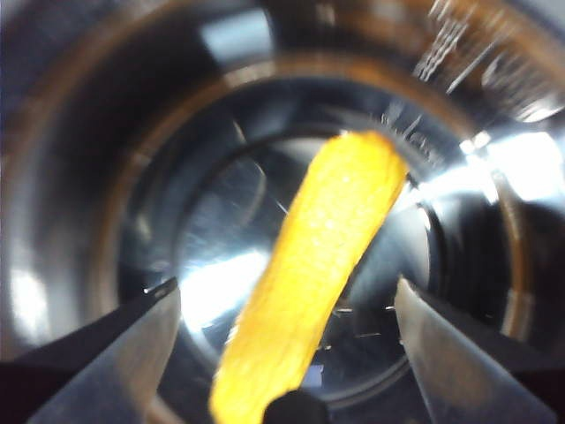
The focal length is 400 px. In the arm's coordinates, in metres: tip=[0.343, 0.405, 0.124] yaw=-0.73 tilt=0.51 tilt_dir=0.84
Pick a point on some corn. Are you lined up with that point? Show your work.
Corn: at (309, 275)
Going straight down, the gripper lands at: (288, 285)
Gap right in the picture: about 0.007 m
Gap up in the picture: about 0.004 m
Picture right, in the arm's axes = (cos(yaw), sin(yaw)) = (cos(-0.73), sin(-0.73)) = (0.745, -0.667)
Picture up, in the arm's axes = (-sin(yaw), cos(yaw)) = (0.667, 0.745)
Move = gap right * picture right + gap up * picture up = 0.007 * (0.745, -0.667) + 0.004 * (0.667, 0.745) = (0.008, -0.002) m
Target = tip + move = (0.343, 0.405) + (0.008, -0.002) = (0.351, 0.403) m
Length of the move = sqrt(0.008^2 + (-0.002)^2) = 0.008 m
Lined up (within 0.02 m)? 0.008 < 0.02, so yes
